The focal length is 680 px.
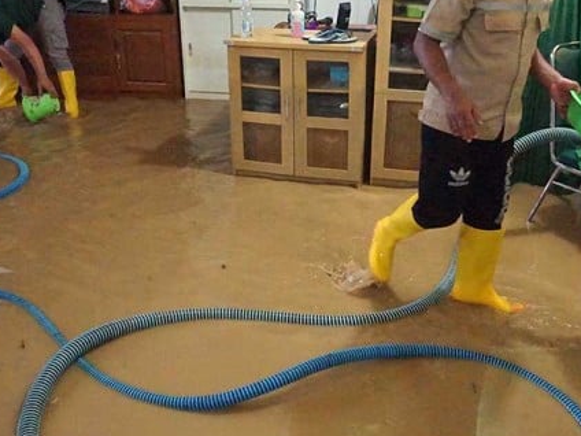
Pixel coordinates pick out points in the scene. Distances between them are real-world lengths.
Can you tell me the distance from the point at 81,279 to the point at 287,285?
825 millimetres

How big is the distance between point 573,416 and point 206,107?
367 centimetres

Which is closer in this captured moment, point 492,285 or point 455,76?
point 455,76

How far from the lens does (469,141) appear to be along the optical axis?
212 cm

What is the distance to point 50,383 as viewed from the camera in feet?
6.82

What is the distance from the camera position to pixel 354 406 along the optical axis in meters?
2.03

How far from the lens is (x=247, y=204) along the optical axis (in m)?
3.41

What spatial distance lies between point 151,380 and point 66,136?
2689 mm

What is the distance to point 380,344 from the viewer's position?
226 cm

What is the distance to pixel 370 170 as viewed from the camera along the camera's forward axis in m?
3.64

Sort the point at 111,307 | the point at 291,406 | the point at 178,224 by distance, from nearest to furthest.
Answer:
the point at 291,406 < the point at 111,307 < the point at 178,224

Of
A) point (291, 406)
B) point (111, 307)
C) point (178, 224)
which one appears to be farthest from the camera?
point (178, 224)

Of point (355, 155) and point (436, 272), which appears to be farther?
point (355, 155)

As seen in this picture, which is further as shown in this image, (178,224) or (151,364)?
(178,224)

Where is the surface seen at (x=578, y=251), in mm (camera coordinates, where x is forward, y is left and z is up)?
(2928, -1250, -145)

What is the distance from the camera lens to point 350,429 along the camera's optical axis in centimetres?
194

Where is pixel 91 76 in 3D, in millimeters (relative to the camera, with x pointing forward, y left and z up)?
(5345, 1573, 1120)

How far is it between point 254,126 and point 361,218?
83 cm

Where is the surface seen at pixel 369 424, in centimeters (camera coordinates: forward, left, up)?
(196, -23, -59)

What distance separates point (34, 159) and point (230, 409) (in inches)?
101

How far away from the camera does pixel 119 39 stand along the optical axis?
5.18 meters

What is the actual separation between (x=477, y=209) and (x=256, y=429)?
1043 millimetres

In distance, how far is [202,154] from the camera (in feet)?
13.5
